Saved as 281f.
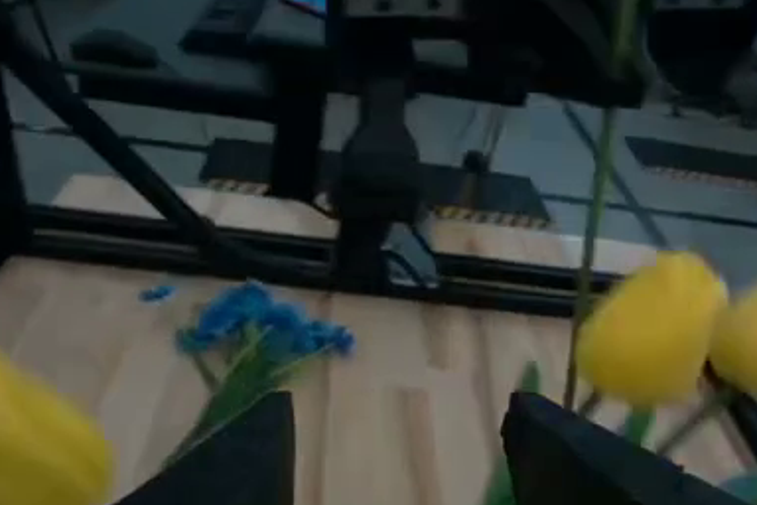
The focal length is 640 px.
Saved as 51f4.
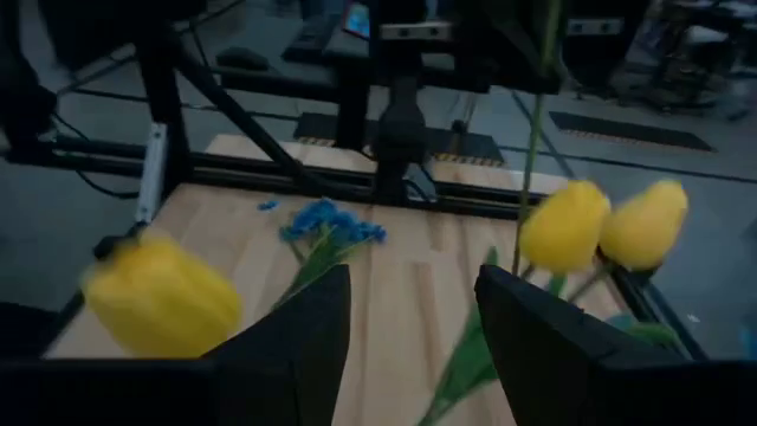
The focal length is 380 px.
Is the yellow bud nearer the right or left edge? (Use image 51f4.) Right.
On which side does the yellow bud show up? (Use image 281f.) Right.
